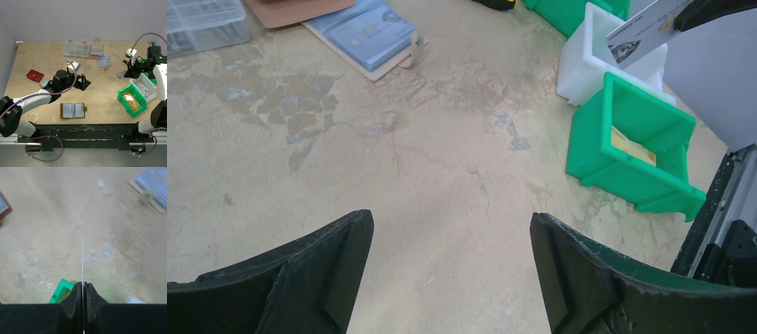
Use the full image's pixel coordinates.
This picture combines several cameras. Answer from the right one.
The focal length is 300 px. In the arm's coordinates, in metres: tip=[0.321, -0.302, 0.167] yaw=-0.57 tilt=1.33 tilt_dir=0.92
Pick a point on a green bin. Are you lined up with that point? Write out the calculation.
Green bin: pixel (632, 145)
Going straight down, the gripper lands at: (408, 267)
Error right in the image: about 0.298 m
Error up in the image: about 0.179 m
Image right, in the arm's axes = (cos(yaw), sin(yaw)) = (cos(-0.57), sin(-0.57)) = (0.842, -0.540)
Image up, in the arm's axes = (-sin(yaw), cos(yaw)) = (0.540, 0.842)
Move = error right * image right + error up * image up = 0.298 * (0.842, -0.540) + 0.179 * (0.540, 0.842) = (0.348, -0.010) m
Target = tip + move = (0.321, -0.302) + (0.348, -0.010) = (0.669, -0.312) m
Length of the move = sqrt(0.348^2 + (-0.010)^2) = 0.348 m
Lined up (within 0.02 m)? 0.348 >= 0.02, so no
